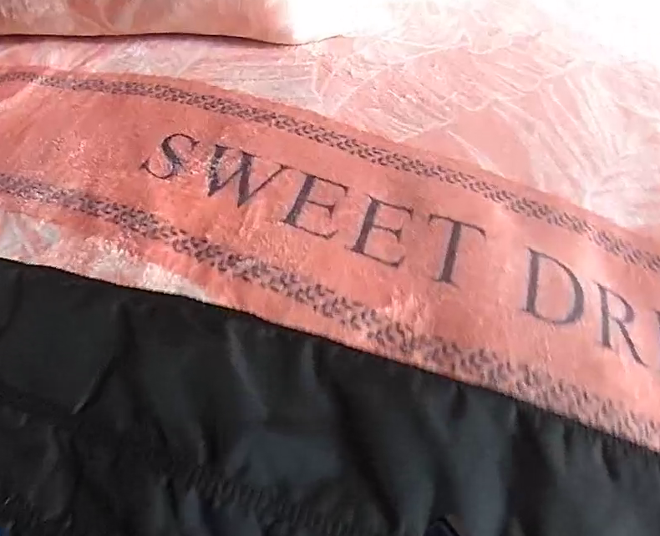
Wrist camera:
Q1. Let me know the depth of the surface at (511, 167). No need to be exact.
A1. About 292 millimetres

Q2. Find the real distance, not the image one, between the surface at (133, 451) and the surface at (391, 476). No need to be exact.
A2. About 92 millimetres

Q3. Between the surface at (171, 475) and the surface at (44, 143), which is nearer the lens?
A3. The surface at (171, 475)

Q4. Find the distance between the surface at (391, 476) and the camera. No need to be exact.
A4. About 165 millimetres

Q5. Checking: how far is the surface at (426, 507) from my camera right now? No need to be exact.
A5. About 159 millimetres

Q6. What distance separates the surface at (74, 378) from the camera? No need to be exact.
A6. About 179 millimetres

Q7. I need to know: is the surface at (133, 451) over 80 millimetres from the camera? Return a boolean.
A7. True

